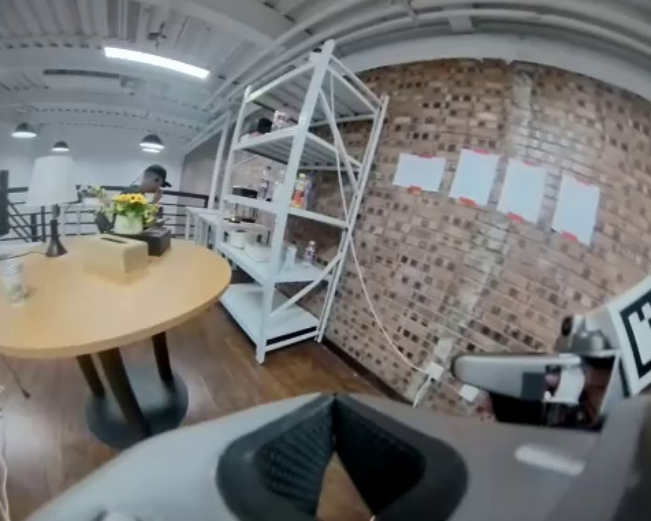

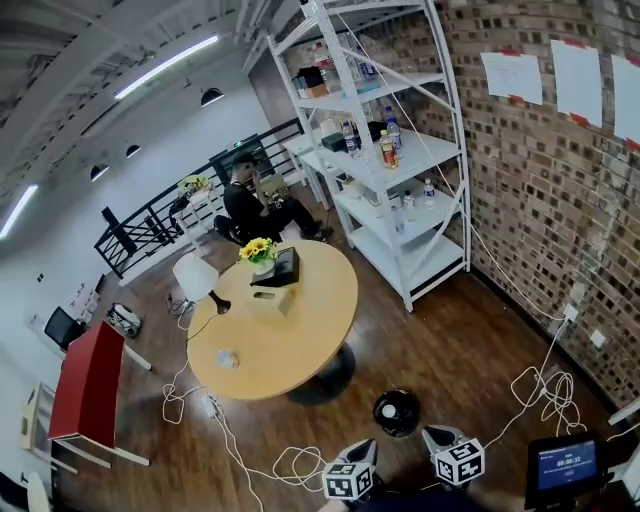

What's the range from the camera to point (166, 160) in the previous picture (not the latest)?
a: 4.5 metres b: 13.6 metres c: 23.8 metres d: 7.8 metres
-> a
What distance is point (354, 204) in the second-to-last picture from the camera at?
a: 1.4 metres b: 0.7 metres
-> a
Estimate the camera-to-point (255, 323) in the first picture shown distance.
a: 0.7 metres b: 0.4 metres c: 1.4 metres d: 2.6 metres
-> c
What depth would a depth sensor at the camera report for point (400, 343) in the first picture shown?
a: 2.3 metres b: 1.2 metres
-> b
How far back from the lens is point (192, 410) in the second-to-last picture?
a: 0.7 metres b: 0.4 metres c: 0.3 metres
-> a
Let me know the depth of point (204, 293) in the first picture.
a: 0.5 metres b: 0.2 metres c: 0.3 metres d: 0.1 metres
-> a
